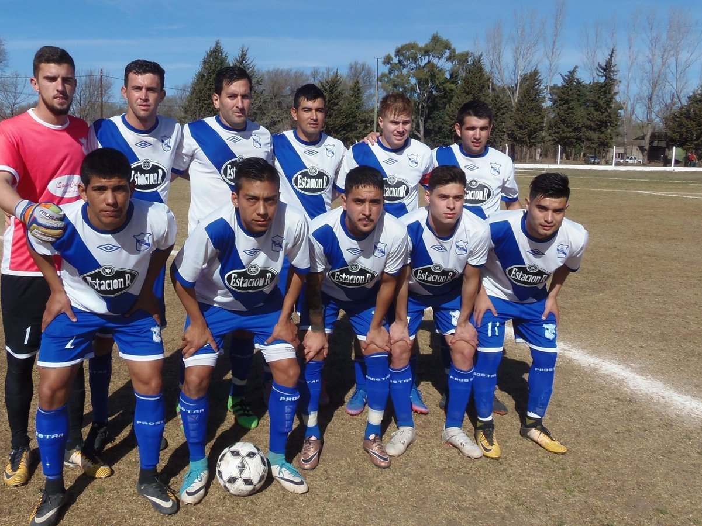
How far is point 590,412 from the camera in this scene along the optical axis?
4.38m

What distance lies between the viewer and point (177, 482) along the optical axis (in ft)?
10.9

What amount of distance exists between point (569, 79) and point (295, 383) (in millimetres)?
64243

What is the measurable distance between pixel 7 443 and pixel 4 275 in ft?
3.70

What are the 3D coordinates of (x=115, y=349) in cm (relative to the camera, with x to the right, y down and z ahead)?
(-224, 83, 538)

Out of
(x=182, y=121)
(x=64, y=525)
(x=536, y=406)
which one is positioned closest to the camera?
(x=64, y=525)

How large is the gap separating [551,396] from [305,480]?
213 centimetres

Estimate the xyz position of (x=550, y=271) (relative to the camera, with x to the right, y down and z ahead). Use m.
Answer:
(1.33, 0.06, 4.03)

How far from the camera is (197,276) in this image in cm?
322

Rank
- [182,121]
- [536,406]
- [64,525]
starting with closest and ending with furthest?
[64,525]
[536,406]
[182,121]

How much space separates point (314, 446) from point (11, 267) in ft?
6.86

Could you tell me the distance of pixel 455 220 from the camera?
12.5ft

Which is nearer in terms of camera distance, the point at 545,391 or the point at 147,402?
the point at 147,402

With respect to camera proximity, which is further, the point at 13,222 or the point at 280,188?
the point at 280,188

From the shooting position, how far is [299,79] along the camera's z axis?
7042cm

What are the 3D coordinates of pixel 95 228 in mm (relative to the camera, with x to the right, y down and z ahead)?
(-1345, -180, 2977)

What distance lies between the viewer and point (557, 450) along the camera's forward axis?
382cm

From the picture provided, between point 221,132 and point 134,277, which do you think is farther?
point 221,132

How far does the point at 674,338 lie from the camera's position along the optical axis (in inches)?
234

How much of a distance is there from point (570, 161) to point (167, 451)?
57.9m

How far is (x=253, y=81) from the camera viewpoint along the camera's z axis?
4277cm

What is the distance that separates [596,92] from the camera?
177 feet

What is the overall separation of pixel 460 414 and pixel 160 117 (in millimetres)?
2915
